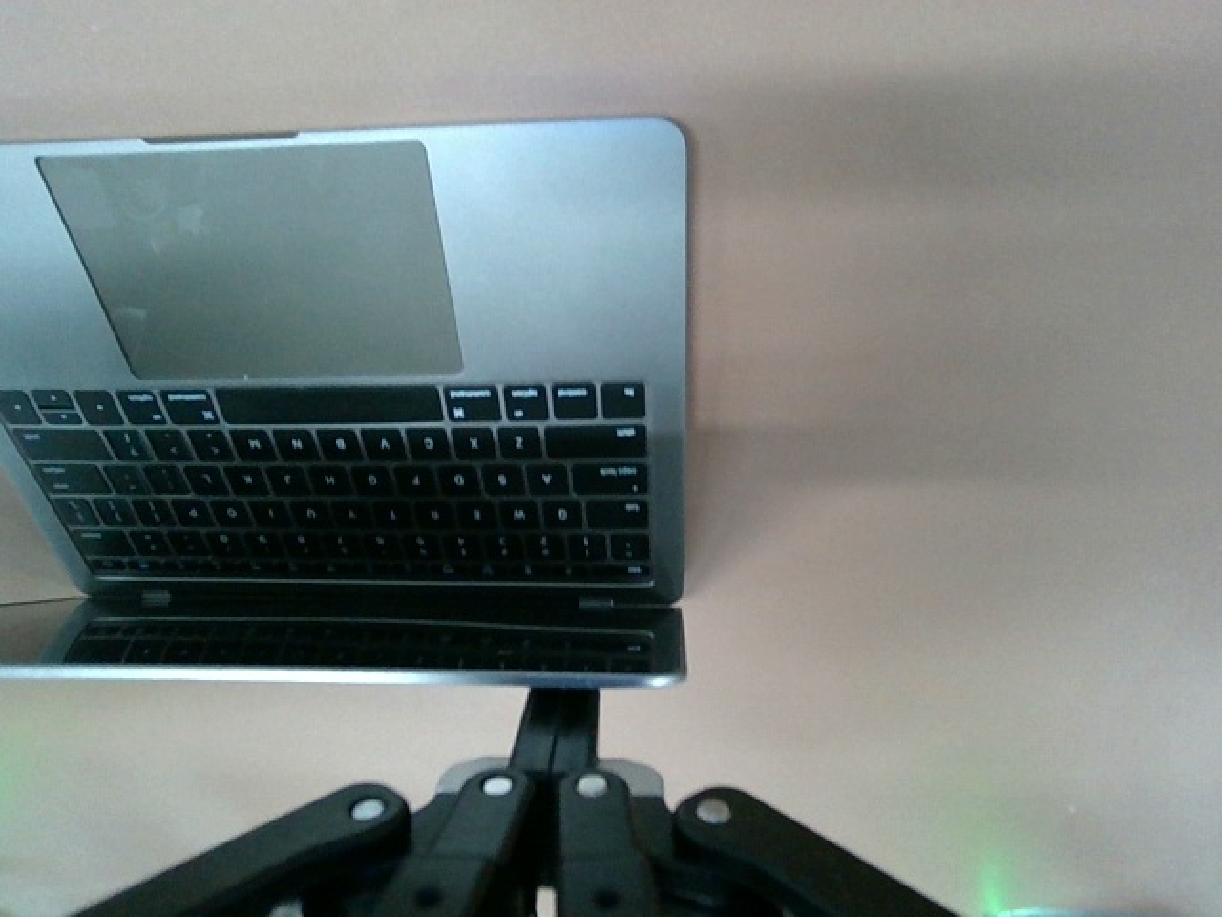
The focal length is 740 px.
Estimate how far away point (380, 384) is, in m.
0.290
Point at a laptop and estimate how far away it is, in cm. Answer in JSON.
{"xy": [340, 386], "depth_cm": 29.2}
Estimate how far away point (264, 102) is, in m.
0.243
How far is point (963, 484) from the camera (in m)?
0.309
